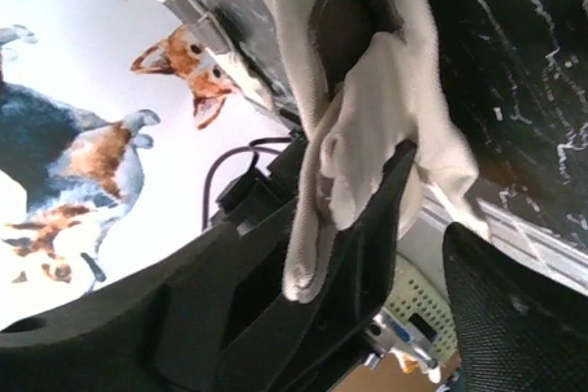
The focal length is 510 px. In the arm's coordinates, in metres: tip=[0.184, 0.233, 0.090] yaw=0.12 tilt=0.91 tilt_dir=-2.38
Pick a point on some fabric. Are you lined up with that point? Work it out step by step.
Fabric: at (391, 100)
Spot straight below the gripper: (347, 226)
Offset right in the picture ≈ -0.021 m, ignoring height (the point only appears right of the landing spot because of the viewpoint)
Offset up in the picture ≈ -0.013 m, ignoring height (the point only appears above the landing spot because of the viewpoint)
Picture right, in the arm's axes = (cos(yaw), sin(yaw)) = (cos(0.12), sin(0.12)) = (0.993, 0.120)
Picture up, in the arm's axes = (-sin(yaw), cos(yaw)) = (-0.120, 0.993)
Move = offset right * picture right + offset up * picture up = -0.021 * (0.993, 0.120) + (-0.013) * (-0.120, 0.993) = (-0.019, -0.015) m
Goal = tip + move = (0.184, 0.233) + (-0.019, -0.015) = (0.165, 0.218) m
Length of the move = sqrt((-0.019)^2 + (-0.015)^2) = 0.024 m
Lined up (within 0.02 m)? 0.024 >= 0.02, so no
